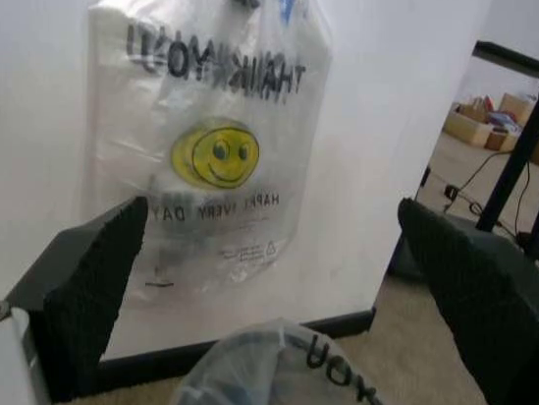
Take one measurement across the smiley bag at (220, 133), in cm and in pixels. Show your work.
Physical size ≈ 31.6 cm
Opposite edges: (92, 131), (313, 135)
Size in pixels = √((313 - 92)² + (135 - 131)²) = 221 px
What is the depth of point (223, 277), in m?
0.481
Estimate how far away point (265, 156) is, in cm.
46.7
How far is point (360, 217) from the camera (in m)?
0.665
